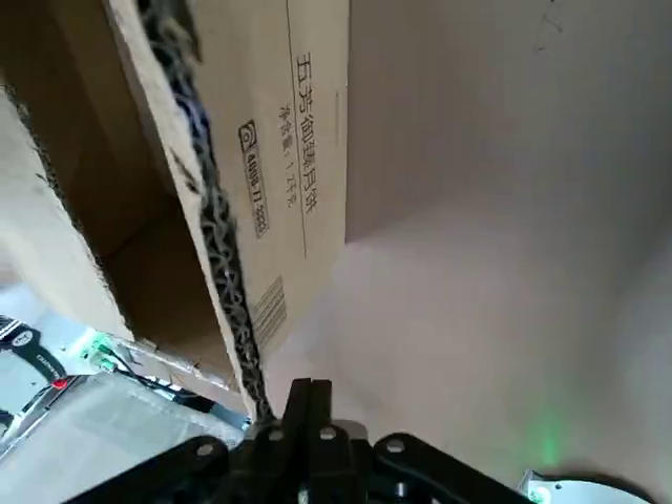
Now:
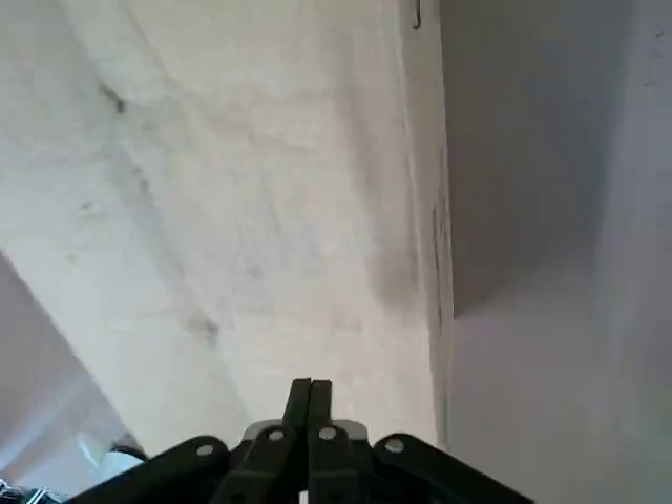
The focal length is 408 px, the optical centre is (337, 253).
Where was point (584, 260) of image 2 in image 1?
[465, 219]
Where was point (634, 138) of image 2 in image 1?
[523, 107]
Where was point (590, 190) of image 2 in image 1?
[478, 151]
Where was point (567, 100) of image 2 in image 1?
[467, 51]
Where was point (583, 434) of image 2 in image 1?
[448, 375]
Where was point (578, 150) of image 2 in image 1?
[471, 108]
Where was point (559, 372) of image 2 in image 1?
[434, 317]
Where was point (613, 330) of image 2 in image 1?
[483, 290]
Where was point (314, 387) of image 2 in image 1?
on the gripper
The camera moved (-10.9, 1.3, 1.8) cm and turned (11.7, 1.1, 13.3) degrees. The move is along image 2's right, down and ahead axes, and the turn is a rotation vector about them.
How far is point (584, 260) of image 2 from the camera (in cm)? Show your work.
Same point in image 1: (465, 219)
Lens distortion: small
With the camera's turn undone = (465, 219) rotated by (-11.7, -1.1, -13.3) degrees = (455, 274)
Parallax in x = 455 − 584 = -129 px
Pixels from centre = 455 − 337 = 118 px
Depth = (focal length × move right − pixels from centre × move ahead) / parallax = (408 × (-10.9) − 118 × 1.8) / (-129) = (-4447.2 − 212.4) / (-129) = -4659.6 / (-129) = 36.1 cm
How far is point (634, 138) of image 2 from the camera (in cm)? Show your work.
Same point in image 1: (523, 107)
Lens distortion: small
With the camera's turn undone = (523, 107) rotated by (-11.7, -1.1, -13.3) degrees = (477, 161)
Parallax in x = 477 − 634 = -157 px
Pixels from centre = 477 − 337 = 140 px
Depth = (focal length × move right − pixels from centre × move ahead) / parallax = (408 × (-10.9) − 140 × 1.8) / (-157) = (-4447.2 − 252) / (-157) = -4699.2 / (-157) = 29.9 cm
